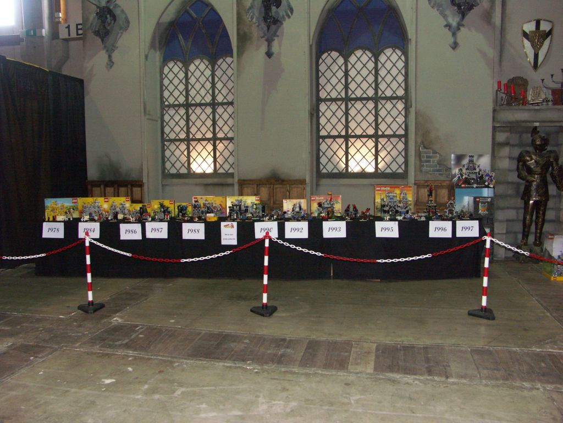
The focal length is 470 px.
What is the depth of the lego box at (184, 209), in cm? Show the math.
Opposite edges: (175, 210), (192, 210)
Physical size ≈ 24.5 cm
Size in the image = 192 − 175 = 17 px
Distance = focal length × physical size ÷ size in the image = 470 × 24.5 ÷ 17 = 677.4 cm
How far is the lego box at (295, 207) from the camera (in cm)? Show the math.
Opposite edges: (282, 206), (307, 206)
Physical size ≈ 34.9 cm
Size in the image = 307 − 282 = 25 px
Distance = focal length × physical size ÷ size in the image = 470 × 34.9 ÷ 25 = 656.1 cm
